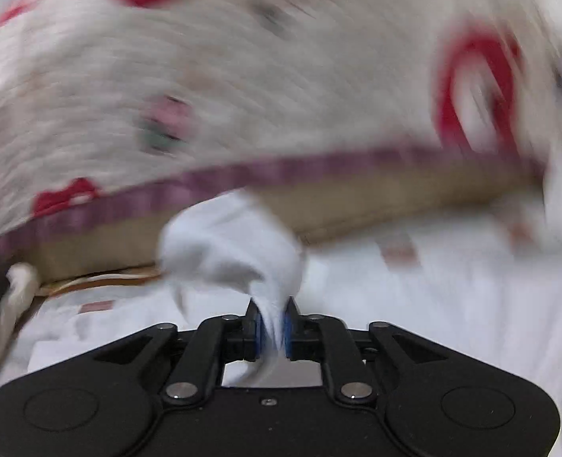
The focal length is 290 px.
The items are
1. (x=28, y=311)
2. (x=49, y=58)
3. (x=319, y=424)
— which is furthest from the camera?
(x=28, y=311)

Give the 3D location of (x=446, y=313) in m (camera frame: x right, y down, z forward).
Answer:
(0.156, 0.078, 0.240)

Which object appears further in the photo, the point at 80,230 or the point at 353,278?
the point at 80,230

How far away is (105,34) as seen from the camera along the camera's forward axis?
27.6cm

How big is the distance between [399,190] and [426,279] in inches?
5.49

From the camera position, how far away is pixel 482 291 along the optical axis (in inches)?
10.21

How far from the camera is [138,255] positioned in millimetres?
430

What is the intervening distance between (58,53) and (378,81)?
1.443 ft

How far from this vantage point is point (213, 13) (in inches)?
10.89

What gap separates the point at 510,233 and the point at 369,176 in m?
0.228

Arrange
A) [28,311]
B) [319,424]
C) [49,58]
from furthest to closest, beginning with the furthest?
[28,311]
[49,58]
[319,424]

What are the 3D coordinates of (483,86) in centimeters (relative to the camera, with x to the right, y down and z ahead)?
(25.1, -17.6, 27.2)

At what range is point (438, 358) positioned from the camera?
2.66 inches

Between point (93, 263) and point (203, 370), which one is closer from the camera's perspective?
point (203, 370)

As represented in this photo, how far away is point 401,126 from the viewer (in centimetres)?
33.7

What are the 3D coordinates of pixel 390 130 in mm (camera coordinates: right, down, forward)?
(138, -123, 340)

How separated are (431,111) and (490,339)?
276mm

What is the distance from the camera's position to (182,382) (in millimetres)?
57

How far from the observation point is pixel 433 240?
357 mm

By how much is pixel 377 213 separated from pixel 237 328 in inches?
13.52

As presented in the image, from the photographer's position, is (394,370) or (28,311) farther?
(28,311)

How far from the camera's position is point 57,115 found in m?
0.315

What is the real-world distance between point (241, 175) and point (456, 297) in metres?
0.286
